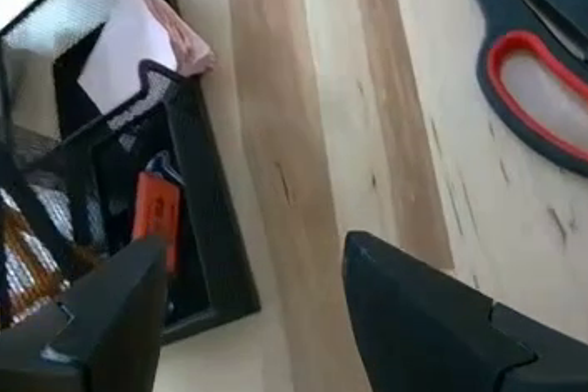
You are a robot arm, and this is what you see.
- How far left/right, up/down and in/out from the fingertips is the scissors at pixel 581,45?
- Right: 12.4 centimetres, then up: 3.0 centimetres, then forward: 10.4 centimetres.
